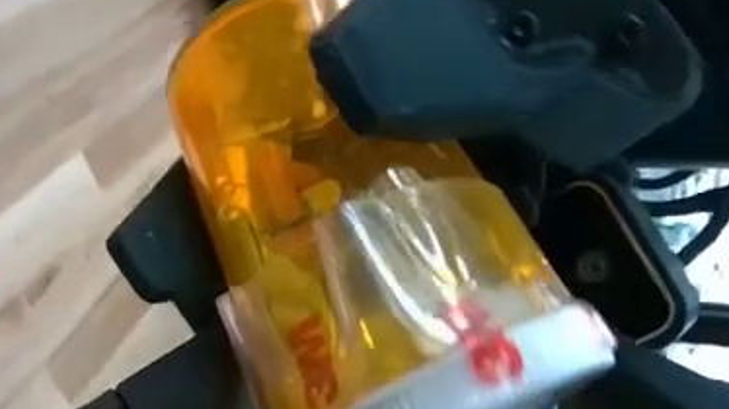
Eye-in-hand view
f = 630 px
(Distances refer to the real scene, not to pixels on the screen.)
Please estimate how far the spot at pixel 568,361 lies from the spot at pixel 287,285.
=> I'd say 0.038m.
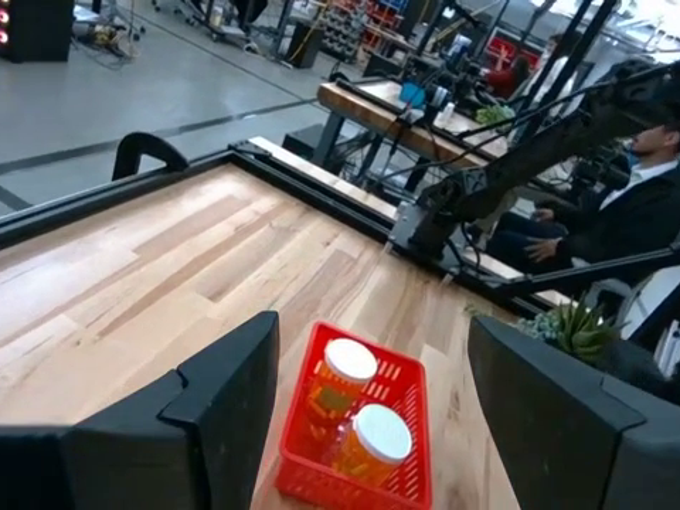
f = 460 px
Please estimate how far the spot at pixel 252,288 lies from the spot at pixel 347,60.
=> I'd say 4.356m.
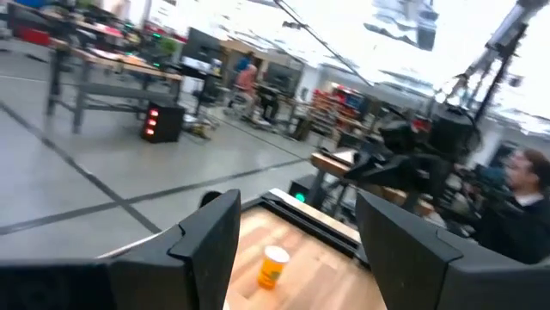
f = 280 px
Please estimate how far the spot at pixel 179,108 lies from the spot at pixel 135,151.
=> I'd say 0.834m.
